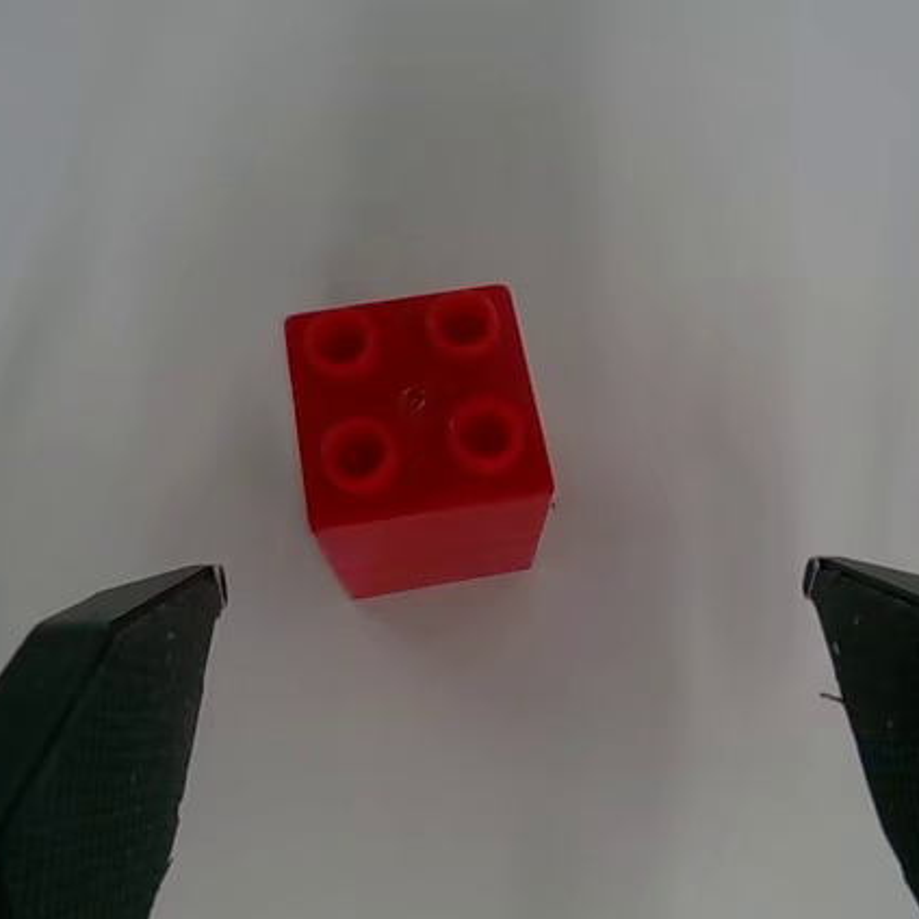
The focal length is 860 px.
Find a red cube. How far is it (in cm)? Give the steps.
Location: (419, 428)
Opposite edges: (301, 460), (541, 423)
Size in the image = sqrt((541 - 301)^2 + (460 - 423)^2) = 243 px
Actual size ≈ 3.0 cm
Distance = focal length * actual size / size in the image = 860 * 3.0 / 243 = 10.6 cm
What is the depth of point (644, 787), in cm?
12.5
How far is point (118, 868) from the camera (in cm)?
7.2
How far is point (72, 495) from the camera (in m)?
0.137
